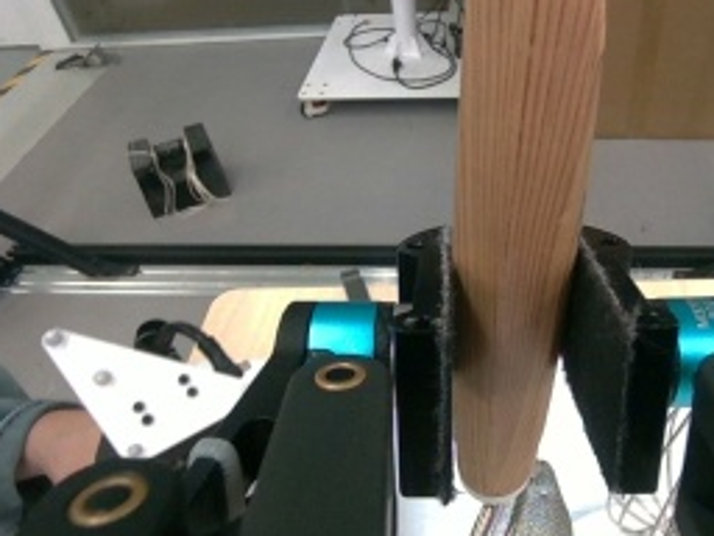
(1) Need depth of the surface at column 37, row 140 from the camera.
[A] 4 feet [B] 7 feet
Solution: [B]
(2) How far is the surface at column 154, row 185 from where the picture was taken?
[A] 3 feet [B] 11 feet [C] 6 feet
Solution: [C]
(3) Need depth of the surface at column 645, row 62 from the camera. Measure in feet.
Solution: 5 feet
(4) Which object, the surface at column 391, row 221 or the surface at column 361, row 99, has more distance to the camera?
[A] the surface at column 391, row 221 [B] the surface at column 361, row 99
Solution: [B]
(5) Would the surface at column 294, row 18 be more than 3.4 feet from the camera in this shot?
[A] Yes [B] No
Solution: [A]
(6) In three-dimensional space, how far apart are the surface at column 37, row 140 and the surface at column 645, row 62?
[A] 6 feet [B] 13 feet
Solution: [A]
